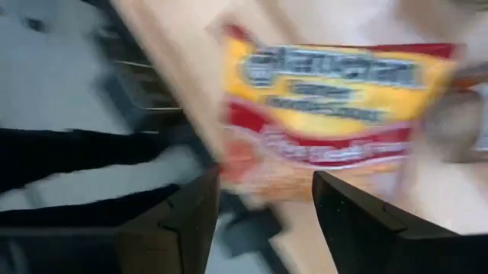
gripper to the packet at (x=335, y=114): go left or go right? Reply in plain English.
Pretty sure it's right.
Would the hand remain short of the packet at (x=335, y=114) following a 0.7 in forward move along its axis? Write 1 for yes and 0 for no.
1
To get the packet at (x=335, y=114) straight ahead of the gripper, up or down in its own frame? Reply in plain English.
You'd move up.
